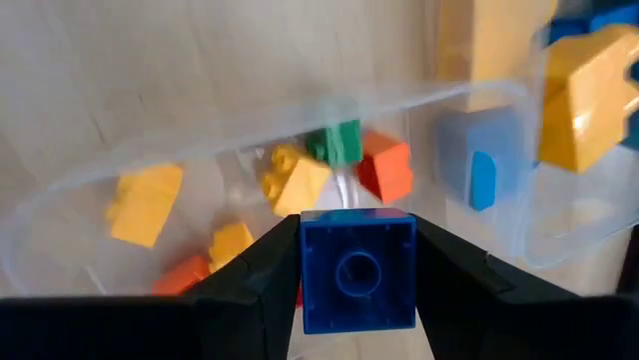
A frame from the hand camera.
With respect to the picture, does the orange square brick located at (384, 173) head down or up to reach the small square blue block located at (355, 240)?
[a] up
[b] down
b
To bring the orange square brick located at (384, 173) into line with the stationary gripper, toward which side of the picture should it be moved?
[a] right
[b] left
b
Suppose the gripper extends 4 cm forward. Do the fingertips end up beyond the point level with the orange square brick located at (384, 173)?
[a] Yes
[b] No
b
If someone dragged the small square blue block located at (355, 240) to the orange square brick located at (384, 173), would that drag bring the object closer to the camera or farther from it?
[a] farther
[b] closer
a
